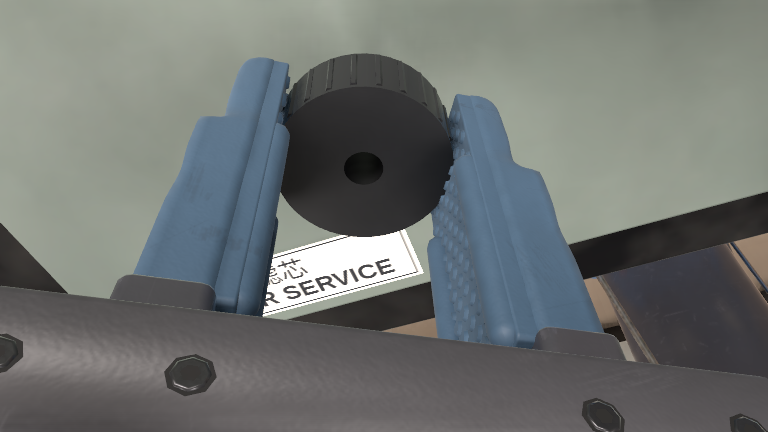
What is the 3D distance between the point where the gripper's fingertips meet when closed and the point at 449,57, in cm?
5.5

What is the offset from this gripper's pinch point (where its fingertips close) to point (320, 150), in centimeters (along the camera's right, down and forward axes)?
(-0.9, 0.7, -1.8)

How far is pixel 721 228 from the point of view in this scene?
0.249 m

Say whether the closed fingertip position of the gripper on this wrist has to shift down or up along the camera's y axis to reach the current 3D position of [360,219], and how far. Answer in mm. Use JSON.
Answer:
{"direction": "down", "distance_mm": 22}

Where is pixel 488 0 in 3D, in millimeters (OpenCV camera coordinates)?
(31, -63, 182)

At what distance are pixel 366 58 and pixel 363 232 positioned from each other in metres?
0.041

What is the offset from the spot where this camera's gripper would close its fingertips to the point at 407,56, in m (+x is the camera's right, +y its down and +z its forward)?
(0.012, -0.028, 0.040)

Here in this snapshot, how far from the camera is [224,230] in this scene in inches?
3.58

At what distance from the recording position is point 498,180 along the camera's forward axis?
0.118m

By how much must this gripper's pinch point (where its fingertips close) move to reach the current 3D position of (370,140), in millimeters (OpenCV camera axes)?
(2, 5, -19)

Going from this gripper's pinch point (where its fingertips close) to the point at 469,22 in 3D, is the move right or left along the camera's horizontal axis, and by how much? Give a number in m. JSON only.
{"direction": "right", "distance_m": 0.031}

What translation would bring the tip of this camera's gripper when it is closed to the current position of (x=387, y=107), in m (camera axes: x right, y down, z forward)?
(0.006, -0.001, -0.024)

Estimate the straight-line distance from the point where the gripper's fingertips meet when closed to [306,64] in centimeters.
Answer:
5.2

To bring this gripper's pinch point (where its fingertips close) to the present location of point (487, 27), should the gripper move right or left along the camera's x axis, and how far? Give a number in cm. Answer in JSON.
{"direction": "right", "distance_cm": 3.6}

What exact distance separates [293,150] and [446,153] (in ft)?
0.109

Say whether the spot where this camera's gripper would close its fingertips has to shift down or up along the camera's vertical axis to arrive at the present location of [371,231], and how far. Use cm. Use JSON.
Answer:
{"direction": "down", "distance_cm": 2.5}

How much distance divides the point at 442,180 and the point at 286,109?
38 millimetres

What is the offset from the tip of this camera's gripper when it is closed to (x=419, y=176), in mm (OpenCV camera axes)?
(13, 13, -13)

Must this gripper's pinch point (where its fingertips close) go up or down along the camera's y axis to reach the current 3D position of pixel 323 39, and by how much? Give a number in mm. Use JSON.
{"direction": "up", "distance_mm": 32}

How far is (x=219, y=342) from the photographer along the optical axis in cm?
6.4
